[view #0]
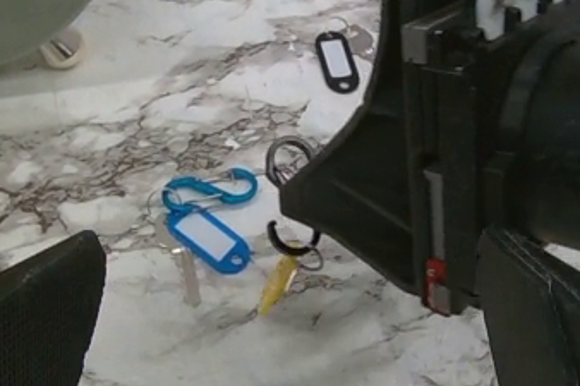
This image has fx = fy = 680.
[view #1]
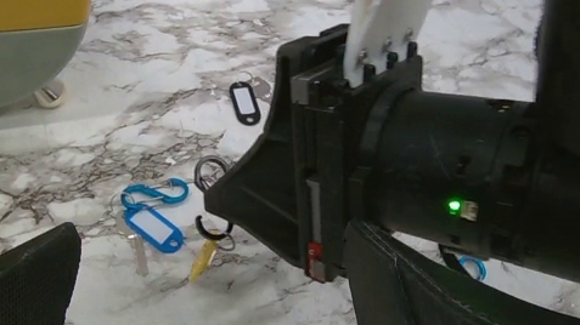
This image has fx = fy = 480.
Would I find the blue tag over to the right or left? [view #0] Left.
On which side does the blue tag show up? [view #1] Left.
